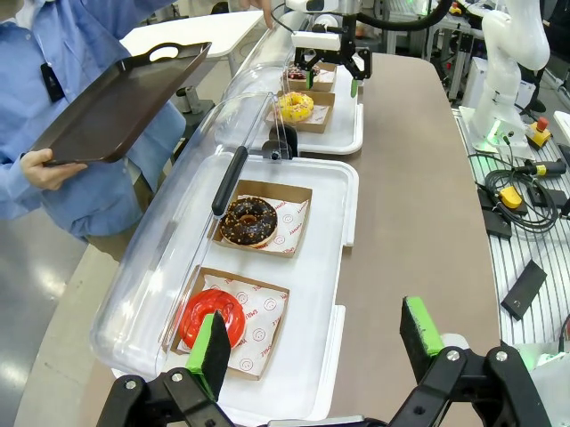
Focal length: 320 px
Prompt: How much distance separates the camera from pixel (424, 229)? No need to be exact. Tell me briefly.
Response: Pixel (424, 229) lies at roughly 54 centimetres from the camera.

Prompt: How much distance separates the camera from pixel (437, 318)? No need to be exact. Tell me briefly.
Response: Pixel (437, 318) lies at roughly 43 centimetres from the camera.

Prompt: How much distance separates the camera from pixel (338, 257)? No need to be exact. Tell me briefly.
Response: Pixel (338, 257) lies at roughly 49 centimetres from the camera.

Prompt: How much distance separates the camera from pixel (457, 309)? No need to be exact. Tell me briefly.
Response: Pixel (457, 309) lies at roughly 44 centimetres from the camera.

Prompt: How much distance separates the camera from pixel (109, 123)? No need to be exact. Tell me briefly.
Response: Pixel (109, 123) lies at roughly 40 centimetres from the camera.

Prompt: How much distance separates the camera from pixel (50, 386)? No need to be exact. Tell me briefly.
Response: Pixel (50, 386) lies at roughly 112 centimetres from the camera.

